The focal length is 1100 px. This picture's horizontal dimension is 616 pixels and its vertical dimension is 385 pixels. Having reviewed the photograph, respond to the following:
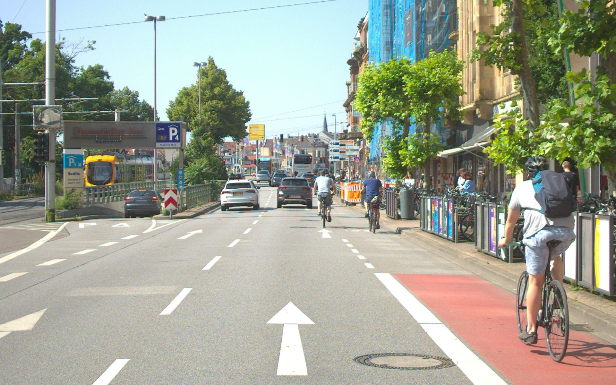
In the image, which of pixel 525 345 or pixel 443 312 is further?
pixel 443 312

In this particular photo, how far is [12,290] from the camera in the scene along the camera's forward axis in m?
16.3

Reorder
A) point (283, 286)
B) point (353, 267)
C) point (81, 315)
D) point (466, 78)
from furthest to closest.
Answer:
point (466, 78)
point (353, 267)
point (283, 286)
point (81, 315)

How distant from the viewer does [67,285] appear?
16.9 meters

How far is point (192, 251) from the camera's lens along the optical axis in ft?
79.7

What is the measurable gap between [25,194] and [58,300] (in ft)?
218

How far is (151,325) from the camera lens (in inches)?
469

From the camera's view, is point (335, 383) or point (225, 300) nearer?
point (335, 383)

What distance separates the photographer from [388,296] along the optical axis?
48.6 feet

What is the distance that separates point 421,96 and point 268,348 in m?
30.7

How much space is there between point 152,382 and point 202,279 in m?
8.74

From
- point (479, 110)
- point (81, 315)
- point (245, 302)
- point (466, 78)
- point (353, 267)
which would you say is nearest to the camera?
point (81, 315)

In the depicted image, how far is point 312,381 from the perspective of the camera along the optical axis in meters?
8.54

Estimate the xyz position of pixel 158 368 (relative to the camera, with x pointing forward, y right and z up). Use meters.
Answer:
(9.19, -1.24, -1.50)

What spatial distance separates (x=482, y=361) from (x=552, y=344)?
147 cm

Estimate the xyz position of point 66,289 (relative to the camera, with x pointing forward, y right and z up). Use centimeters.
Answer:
(1641, -358, -149)

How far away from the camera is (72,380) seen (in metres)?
8.69

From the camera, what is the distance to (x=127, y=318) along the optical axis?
12667 millimetres

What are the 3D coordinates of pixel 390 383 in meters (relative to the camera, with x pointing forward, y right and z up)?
(8.49, 0.65, -1.49)

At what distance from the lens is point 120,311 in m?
13.4

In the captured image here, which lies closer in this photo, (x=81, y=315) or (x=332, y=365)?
(x=332, y=365)

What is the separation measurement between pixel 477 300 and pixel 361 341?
14.1 feet

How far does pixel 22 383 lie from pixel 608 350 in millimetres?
5426
